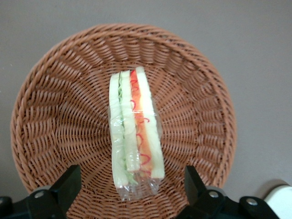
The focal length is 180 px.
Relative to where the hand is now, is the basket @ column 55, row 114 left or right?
left

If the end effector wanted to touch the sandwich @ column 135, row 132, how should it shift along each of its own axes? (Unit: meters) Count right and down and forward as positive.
[0.000, -0.028, 0.022]

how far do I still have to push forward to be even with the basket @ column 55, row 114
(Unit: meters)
0.108

